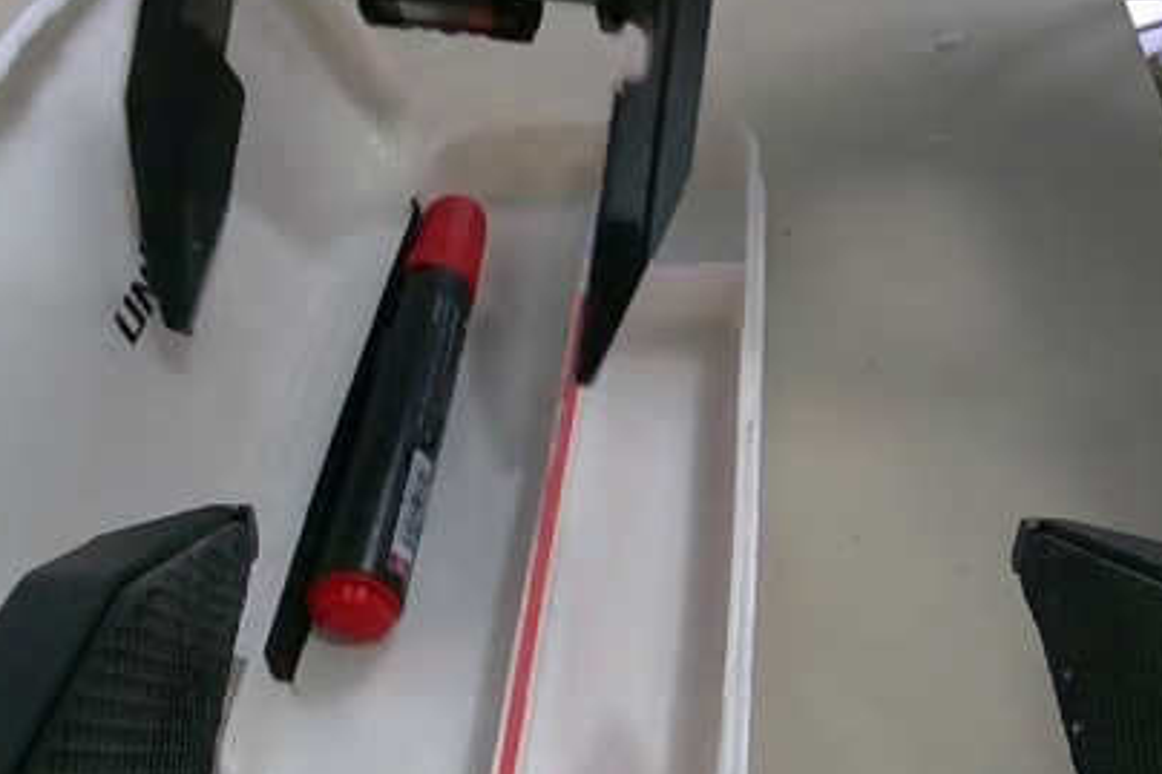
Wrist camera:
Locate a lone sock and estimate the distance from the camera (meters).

not in this picture

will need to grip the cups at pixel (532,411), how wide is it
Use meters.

no cups visible

